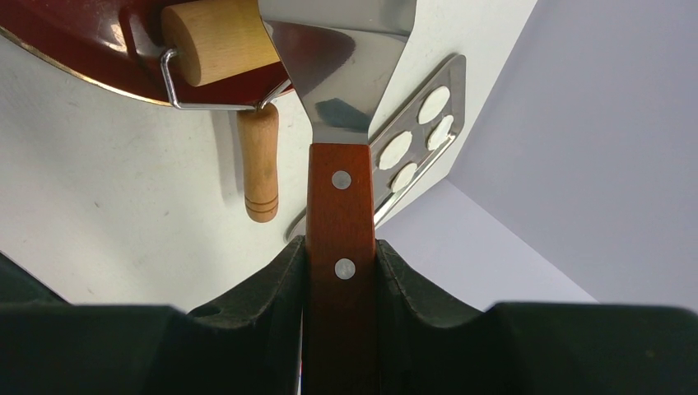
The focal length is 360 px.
the spot at pixel (122, 236)/the spot at pixel (168, 111) farther from lens ... The spot at pixel (122, 236)
the spot at pixel (394, 313)/the spot at pixel (184, 291) farther from lens ... The spot at pixel (184, 291)
the spot at pixel (678, 171)/the spot at pixel (407, 281) farther from lens ... The spot at pixel (678, 171)
camera-to-spot at pixel (606, 254) distance ... 689 mm
